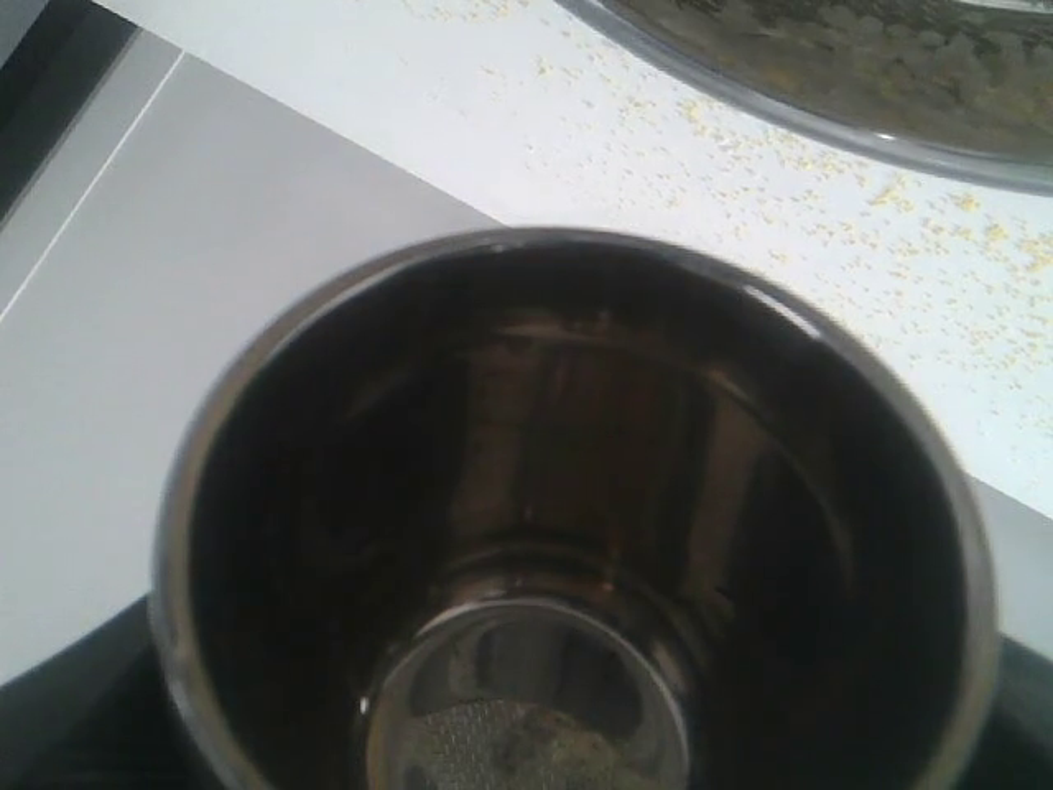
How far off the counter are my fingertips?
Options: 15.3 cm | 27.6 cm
15.3 cm
